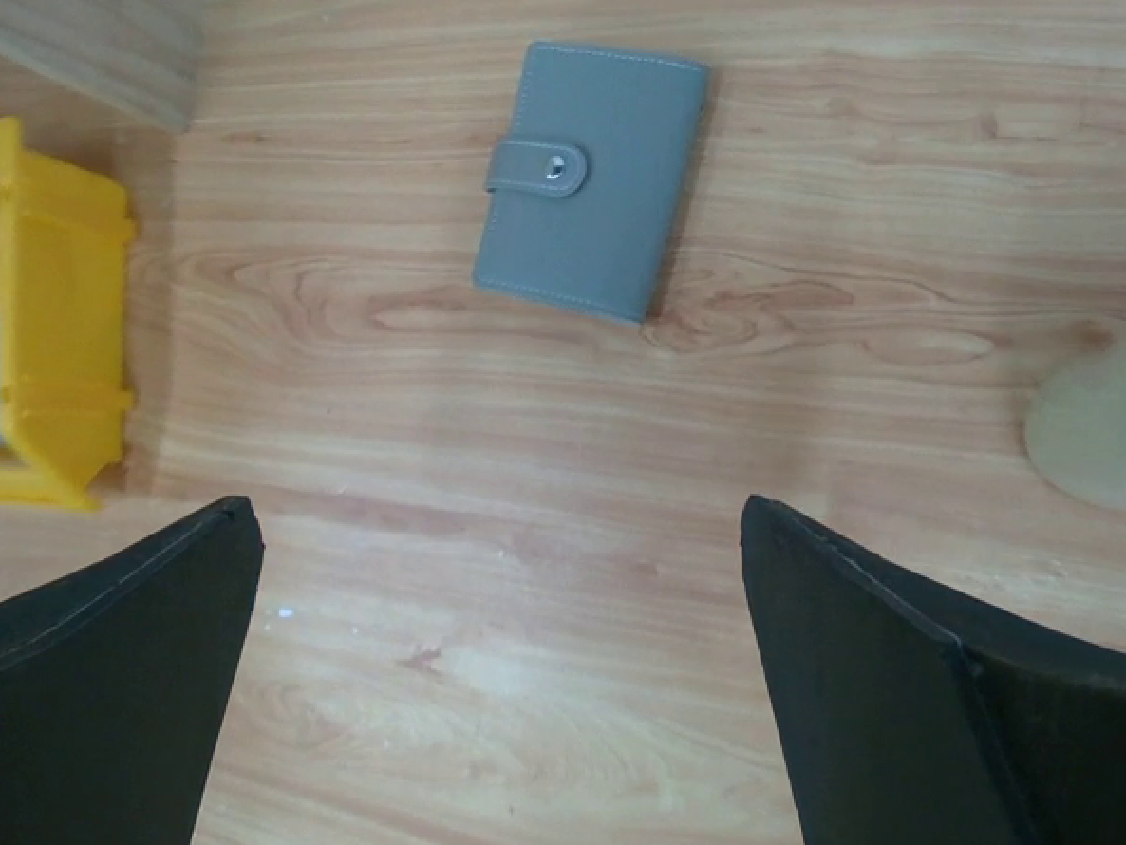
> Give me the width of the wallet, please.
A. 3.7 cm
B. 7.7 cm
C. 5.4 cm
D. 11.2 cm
B
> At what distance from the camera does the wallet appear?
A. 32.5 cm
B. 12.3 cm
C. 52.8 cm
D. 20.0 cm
A
